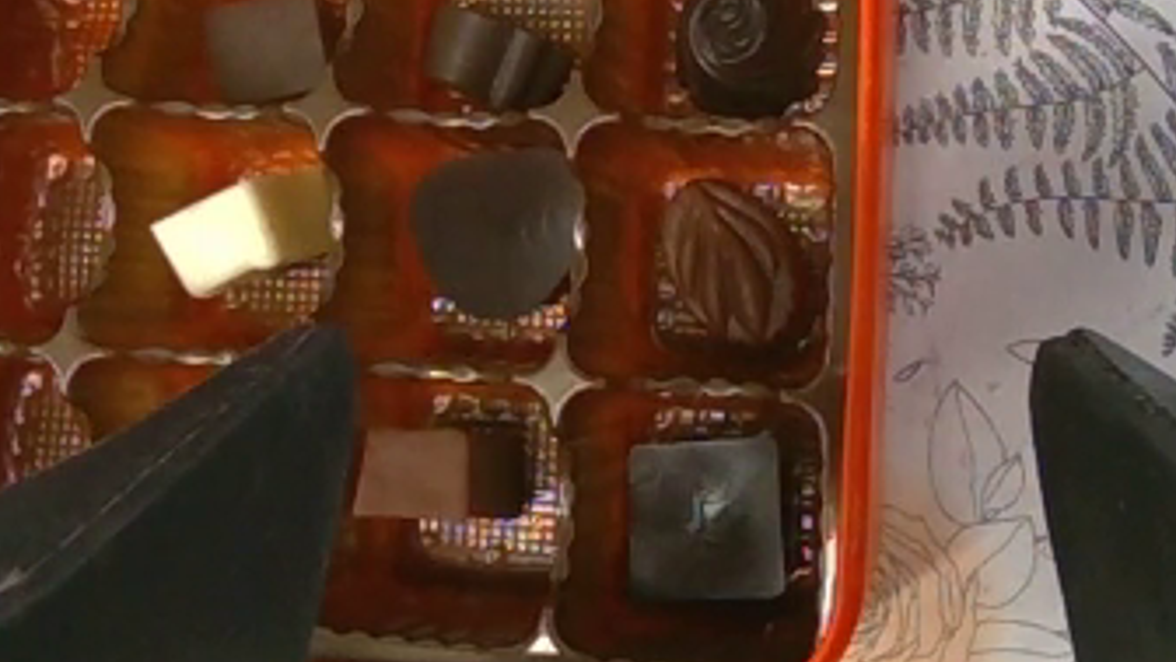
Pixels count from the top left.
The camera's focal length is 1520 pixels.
Is it false or true that the cream-white rectangular chocolate seen at 253,229 lies on the side of the ridged round chocolate seen at 491,197 opposite the left?
Answer: False.
In a horizontally flipped copy of this photo, which side of the cream-white rectangular chocolate seen at 253,229 would the ridged round chocolate seen at 491,197 be on: right or left?
Answer: Left.
